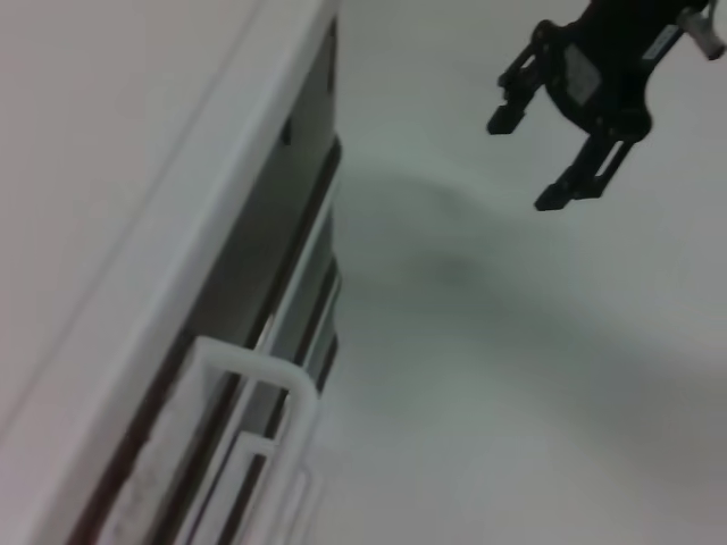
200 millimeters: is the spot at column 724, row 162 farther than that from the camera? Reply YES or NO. YES
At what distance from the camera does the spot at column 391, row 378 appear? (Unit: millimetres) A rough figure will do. 386 millimeters
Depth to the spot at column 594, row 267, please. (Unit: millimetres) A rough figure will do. 411 millimeters
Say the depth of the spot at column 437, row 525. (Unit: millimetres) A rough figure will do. 363 millimeters
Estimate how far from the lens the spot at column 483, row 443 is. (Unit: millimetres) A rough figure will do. 378 millimeters
